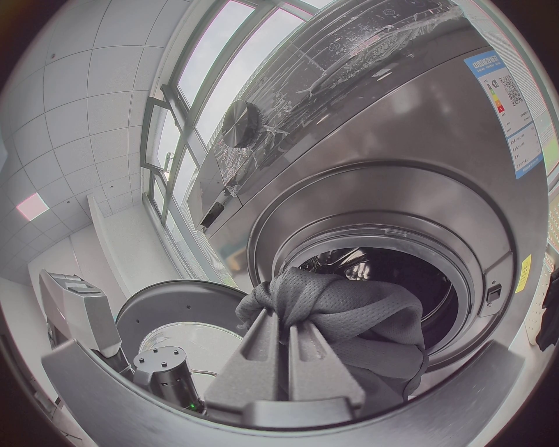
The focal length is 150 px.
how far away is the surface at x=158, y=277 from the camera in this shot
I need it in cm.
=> around 256.3 centimetres
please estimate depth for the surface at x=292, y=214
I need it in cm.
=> around 19.5 centimetres
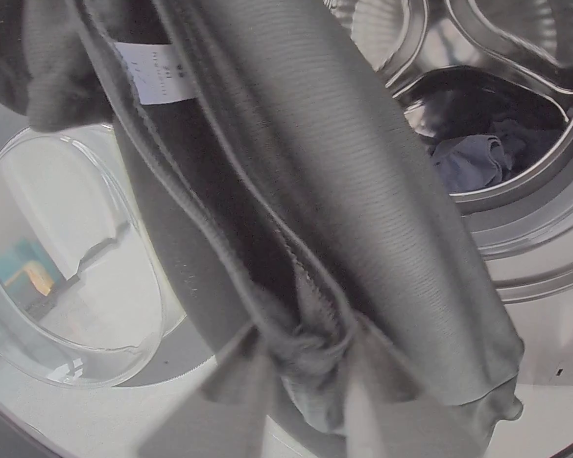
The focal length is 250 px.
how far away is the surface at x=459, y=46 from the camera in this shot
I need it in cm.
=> around 27.6 centimetres
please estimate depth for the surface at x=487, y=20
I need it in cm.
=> around 22.2 centimetres
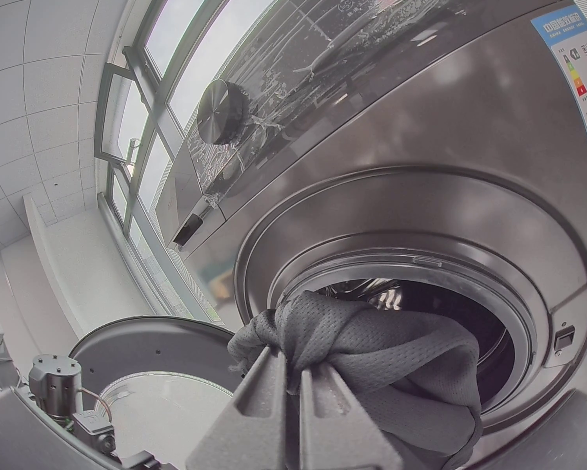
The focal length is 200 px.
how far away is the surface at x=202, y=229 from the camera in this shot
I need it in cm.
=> around 26.6 centimetres
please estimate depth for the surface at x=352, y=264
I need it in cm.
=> around 17.2 centimetres
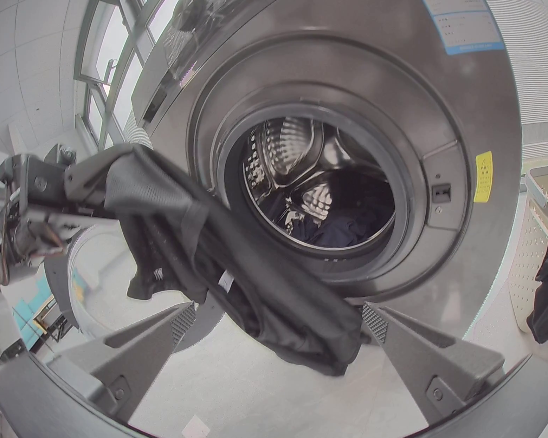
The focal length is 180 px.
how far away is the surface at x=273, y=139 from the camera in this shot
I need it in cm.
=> around 53.8 centimetres
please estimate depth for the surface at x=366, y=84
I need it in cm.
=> around 13.7 centimetres
